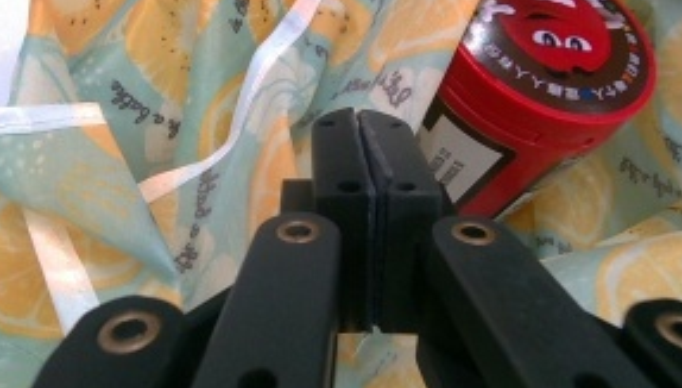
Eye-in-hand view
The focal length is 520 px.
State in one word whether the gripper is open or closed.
Closed

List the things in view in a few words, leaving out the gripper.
Red container, fruit-print cloth, white straps

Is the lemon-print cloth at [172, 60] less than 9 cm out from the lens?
nope

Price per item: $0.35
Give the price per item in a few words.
$0.35 per item

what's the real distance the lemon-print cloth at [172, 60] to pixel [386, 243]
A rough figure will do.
Roughly 10 cm.

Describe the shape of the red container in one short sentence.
The red container is a cylinder with a round top.

